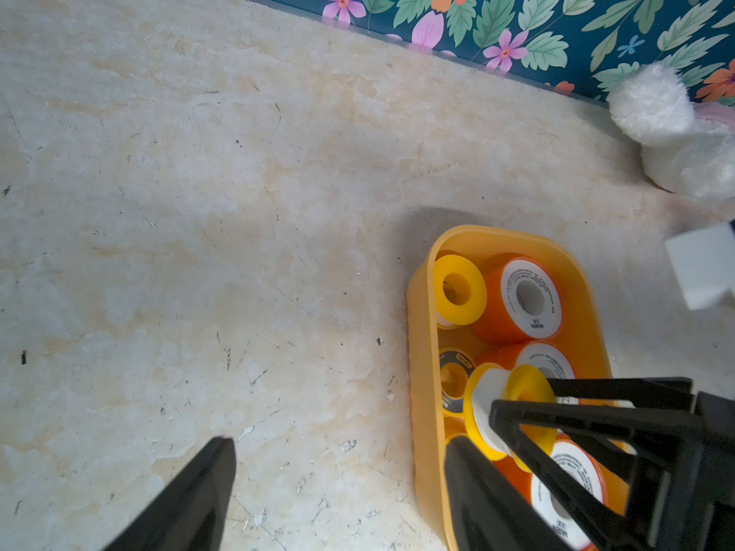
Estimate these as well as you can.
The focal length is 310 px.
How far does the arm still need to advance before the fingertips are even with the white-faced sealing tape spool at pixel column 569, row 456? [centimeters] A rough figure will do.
8 centimeters.
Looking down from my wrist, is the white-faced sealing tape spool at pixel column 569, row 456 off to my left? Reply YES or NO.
NO.
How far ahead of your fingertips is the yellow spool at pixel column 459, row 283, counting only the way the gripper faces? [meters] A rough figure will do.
0.18 meters.
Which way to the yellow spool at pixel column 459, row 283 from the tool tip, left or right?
Right.
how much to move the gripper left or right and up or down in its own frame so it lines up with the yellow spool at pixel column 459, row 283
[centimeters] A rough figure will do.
Right by 10 centimeters, then down by 4 centimeters.
